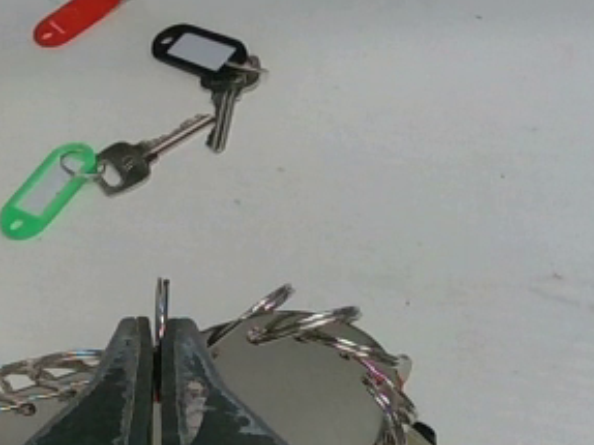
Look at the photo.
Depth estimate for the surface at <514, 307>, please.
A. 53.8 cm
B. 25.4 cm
B
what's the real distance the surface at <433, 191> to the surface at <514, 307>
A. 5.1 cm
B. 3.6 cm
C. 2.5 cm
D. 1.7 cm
A
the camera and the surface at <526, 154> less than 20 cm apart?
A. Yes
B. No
B
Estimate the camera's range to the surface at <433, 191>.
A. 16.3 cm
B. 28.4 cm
B
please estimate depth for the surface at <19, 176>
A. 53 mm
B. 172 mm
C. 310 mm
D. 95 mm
C
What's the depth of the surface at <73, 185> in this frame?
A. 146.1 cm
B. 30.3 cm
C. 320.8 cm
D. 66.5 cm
B
